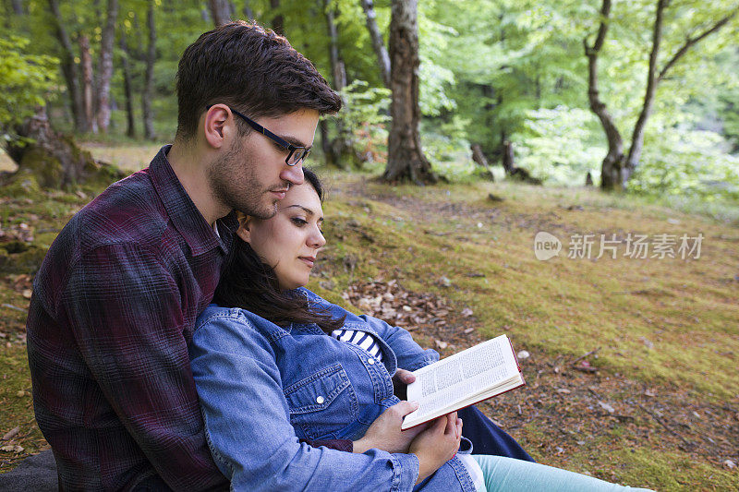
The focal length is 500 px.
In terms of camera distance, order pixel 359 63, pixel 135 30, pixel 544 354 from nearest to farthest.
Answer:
pixel 544 354, pixel 359 63, pixel 135 30

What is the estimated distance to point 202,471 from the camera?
1.33 meters

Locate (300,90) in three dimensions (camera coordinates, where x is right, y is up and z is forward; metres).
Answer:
(-0.21, 0.48, 1.53)

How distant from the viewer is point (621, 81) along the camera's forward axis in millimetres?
13820

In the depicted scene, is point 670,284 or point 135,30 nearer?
point 670,284

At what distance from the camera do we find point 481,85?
2327cm

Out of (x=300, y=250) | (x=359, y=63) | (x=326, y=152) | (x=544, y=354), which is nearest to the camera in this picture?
(x=300, y=250)

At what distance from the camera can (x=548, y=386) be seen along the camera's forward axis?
11.3 feet

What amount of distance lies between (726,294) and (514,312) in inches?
117

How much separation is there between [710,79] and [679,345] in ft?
38.4

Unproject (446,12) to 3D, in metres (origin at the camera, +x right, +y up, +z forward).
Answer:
(2.84, 8.62, 18.25)

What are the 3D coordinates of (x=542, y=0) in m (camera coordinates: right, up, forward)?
(4.44, 6.31, 12.70)

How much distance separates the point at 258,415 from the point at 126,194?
0.71m

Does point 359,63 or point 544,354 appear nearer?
point 544,354

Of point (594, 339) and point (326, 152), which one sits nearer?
point (594, 339)

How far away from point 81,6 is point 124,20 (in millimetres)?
2737

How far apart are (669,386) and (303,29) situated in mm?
13543

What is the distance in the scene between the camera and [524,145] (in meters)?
20.2

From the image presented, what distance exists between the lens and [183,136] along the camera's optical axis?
5.17 feet

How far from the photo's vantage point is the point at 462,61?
18.8m

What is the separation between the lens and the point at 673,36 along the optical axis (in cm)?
1103

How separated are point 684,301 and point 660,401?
2327 millimetres

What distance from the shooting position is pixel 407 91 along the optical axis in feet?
30.7
